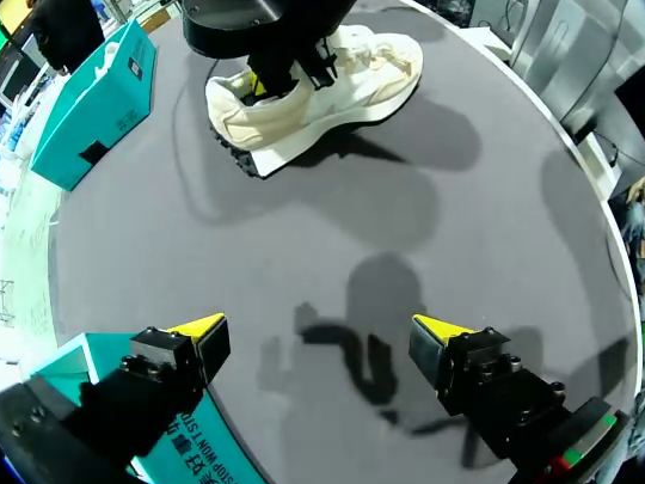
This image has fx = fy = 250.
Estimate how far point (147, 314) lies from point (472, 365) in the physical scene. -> About 35 cm, straight-line.
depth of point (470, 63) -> Point (470, 63) sits about 29 cm away.
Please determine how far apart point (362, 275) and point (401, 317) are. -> Best guess: 6 cm.
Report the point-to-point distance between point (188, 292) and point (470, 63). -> My estimate is 55 cm.
